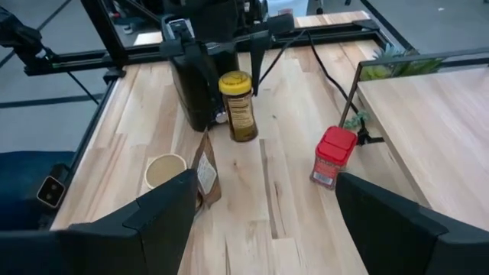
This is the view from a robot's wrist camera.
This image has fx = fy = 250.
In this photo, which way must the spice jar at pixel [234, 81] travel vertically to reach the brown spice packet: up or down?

down

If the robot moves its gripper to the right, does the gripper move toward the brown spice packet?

Nope

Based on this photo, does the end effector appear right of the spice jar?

Yep

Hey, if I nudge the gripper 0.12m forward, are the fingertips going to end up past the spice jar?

Nope

